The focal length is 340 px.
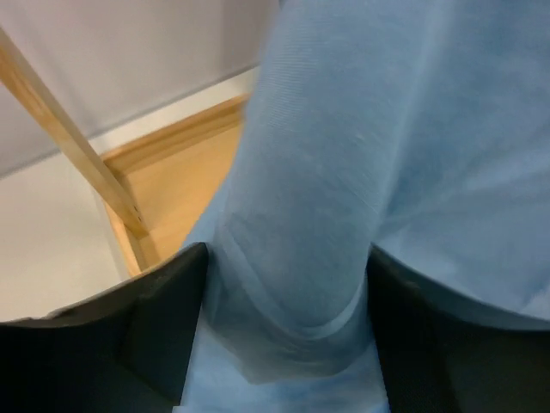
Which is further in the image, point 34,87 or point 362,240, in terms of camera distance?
point 34,87

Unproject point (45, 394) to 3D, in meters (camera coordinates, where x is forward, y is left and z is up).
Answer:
(0.056, 0.039, -0.032)

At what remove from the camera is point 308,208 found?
0.110 meters

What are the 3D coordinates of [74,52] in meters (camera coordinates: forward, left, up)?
(0.522, 0.323, 0.244)

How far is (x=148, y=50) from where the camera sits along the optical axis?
0.582 m

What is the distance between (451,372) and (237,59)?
2.363 ft

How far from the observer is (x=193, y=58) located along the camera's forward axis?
2.096 ft

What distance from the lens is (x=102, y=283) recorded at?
1.465ft

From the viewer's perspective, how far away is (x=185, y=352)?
11.7 cm

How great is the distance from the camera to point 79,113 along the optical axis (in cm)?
59.4

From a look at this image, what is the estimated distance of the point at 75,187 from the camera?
0.542 meters

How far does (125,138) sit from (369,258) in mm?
584

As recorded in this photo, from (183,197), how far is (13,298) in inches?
10.18

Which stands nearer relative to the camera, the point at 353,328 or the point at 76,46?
the point at 353,328

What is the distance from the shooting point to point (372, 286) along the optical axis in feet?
0.416

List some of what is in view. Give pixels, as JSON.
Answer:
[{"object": "shirt", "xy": [344, 172]}]

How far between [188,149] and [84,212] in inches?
7.43

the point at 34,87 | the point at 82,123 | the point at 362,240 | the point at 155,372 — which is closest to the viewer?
the point at 155,372
